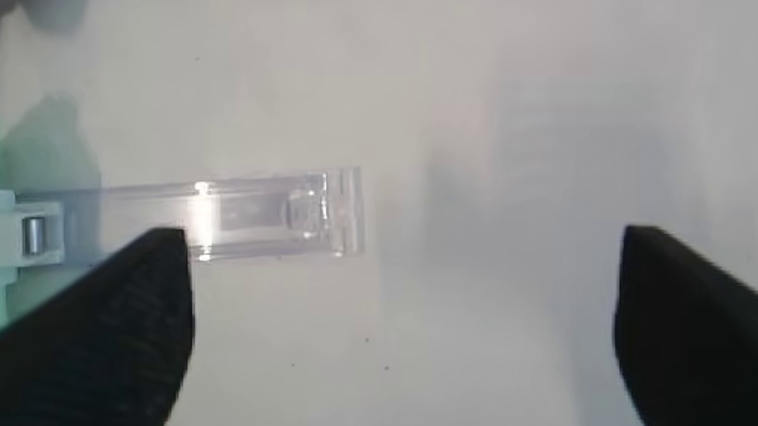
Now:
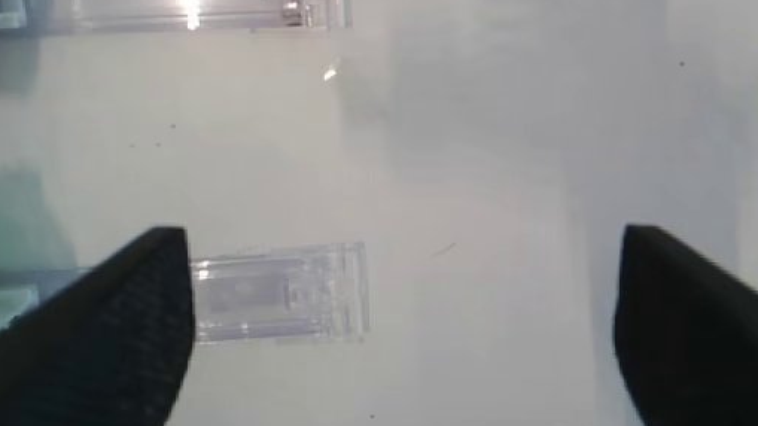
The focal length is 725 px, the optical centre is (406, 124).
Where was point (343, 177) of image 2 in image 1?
[342, 106]
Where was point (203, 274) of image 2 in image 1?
[213, 197]
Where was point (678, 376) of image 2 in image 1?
on the gripper
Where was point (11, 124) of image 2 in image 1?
[58, 58]
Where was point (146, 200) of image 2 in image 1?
[169, 125]
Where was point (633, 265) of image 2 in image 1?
on the gripper
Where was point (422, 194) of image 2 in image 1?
[411, 120]
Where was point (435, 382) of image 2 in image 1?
[426, 302]
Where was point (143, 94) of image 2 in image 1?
[173, 33]
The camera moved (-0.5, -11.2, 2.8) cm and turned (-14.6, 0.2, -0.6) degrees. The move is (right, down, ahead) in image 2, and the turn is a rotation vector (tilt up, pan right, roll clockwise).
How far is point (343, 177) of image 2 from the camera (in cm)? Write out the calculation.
Match in image 1: (342, 106)
Lens distortion: small
Corrected for the turn = (342, 106) rotated by (14.6, -0.2, 0.6) degrees = (338, -85)
Parallax in y = -85 - 177 = -262 px
Pixels from centre = -85 - 124 = -209 px
Depth = (focal length × move down - pixels from centre × move ahead) / parallax = (725 × (-11.2) - (-209) × 2.8) / (-262) = (-8120 - (-585.2)) / (-262) = -7534.8 / (-262) = 28.8 cm
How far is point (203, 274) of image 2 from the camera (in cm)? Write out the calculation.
Match in image 1: (213, 197)
Lens distortion: small
Corrected for the turn = (213, 197) rotated by (14.6, -0.2, 0.6) degrees = (209, 9)
Parallax in y = 9 - 274 = -265 px
Pixels from centre = 9 - 124 = -115 px
Depth = (focal length × move down - pixels from centre × move ahead) / parallax = (725 × (-11.2) - (-115) × 2.8) / (-265) = (-8120 - (-322)) / (-265) = -7798 / (-265) = 29.4 cm
